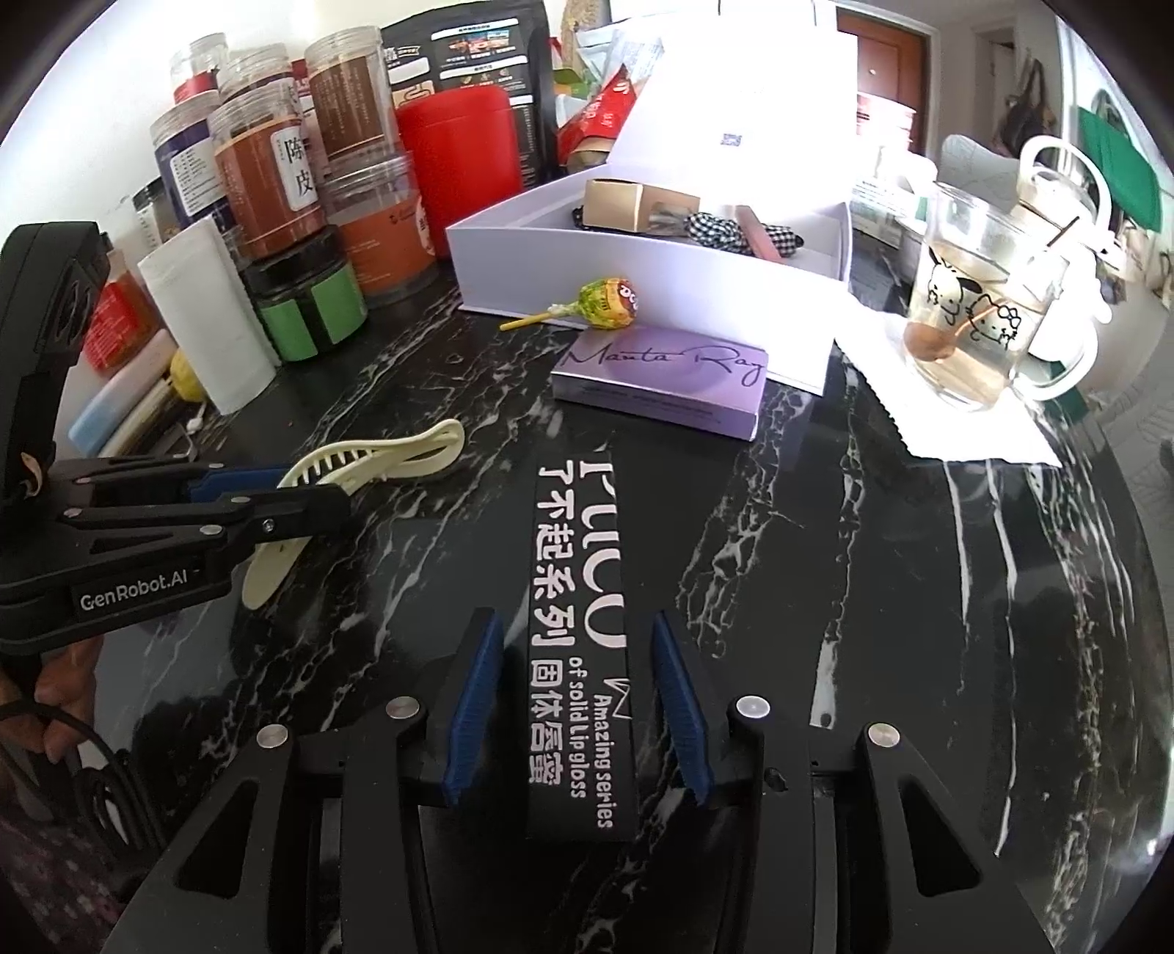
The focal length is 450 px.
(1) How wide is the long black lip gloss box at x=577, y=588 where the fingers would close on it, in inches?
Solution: 1.0 in.
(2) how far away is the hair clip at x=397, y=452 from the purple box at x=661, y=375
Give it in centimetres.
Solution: 11.0 cm.
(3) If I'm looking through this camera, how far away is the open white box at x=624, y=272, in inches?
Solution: 7.7 in.
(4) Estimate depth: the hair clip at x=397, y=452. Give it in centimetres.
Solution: 16.3 cm.
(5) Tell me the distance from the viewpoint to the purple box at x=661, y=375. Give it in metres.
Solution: 0.179 m.
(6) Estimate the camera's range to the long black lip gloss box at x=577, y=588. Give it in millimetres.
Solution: 119 mm.
